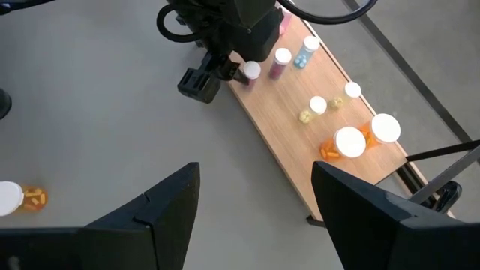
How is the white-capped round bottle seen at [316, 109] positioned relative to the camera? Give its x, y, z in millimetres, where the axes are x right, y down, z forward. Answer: (116, -37, 362)
